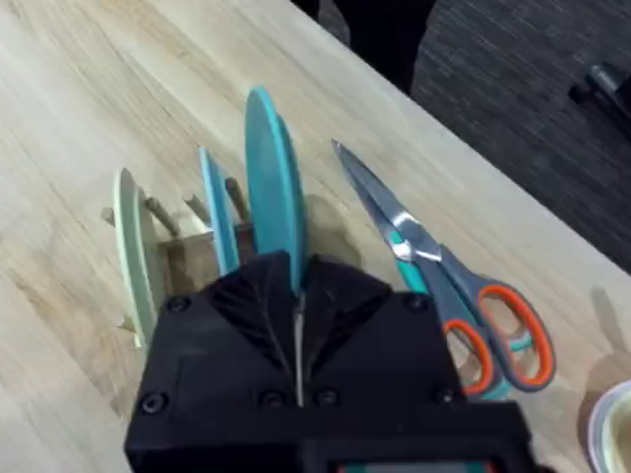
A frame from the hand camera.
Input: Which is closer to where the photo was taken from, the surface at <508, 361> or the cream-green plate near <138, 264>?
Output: cream-green plate near <138, 264>
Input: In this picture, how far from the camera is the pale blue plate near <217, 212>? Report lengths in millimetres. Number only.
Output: 230
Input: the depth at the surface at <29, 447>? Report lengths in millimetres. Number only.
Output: 310
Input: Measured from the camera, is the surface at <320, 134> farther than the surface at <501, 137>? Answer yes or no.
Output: No
